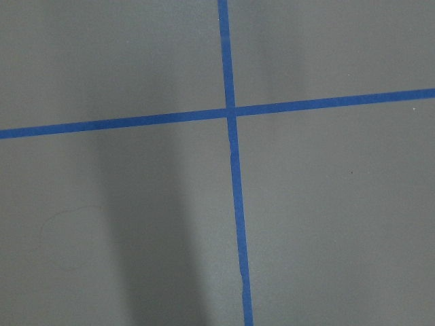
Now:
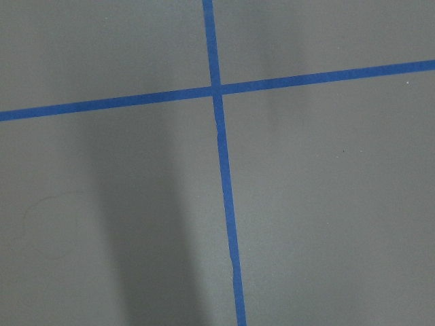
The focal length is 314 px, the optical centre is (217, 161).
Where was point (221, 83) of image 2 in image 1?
[236, 105]
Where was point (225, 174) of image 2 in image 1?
[237, 192]
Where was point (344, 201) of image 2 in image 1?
[350, 220]
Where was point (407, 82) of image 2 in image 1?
[412, 108]
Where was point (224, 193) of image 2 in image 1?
[236, 210]
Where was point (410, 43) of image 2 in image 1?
[416, 72]
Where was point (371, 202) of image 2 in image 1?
[376, 222]
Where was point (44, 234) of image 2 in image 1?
[61, 246]
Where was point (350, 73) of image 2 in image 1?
[358, 98]
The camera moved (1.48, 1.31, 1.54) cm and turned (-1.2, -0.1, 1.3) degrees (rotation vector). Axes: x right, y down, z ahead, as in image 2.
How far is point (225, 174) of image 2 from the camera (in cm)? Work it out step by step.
In image 1: (237, 192)
Lens distortion: small
Corrected for the turn = (237, 192) rotated by (1.2, 0.1, -1.3) degrees = (238, 185)
Disparity in x = 238 - 225 = 13 px
Pixels from centre = 238 - 217 = 21 px
Depth = (focal length × move right - pixels from centre × move ahead) / disparity = (314 × 1.48 - 21 × 1.54) / 13 = (464.72 - 32.34) / 13 = 432.38 / 13 = 33.3 cm
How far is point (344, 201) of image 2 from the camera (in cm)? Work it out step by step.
In image 1: (350, 220)
Lens distortion: small
Corrected for the turn = (350, 220) rotated by (1.2, 0.1, -1.3) degrees = (351, 210)
Disparity in y = 210 - 201 = 9 px, too small to triangulate
Depth by eye ≈ 34.0 cm
